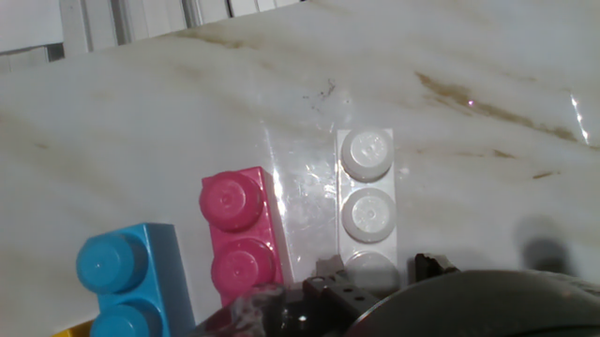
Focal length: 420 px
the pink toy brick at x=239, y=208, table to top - 5.8 cm
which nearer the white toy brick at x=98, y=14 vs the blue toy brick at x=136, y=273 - The blue toy brick
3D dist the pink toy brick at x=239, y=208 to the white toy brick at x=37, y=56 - 18.2 cm
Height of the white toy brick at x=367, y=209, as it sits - 3.8 cm
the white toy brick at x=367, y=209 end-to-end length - 6.9 cm
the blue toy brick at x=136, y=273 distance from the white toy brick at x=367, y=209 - 11.1 cm
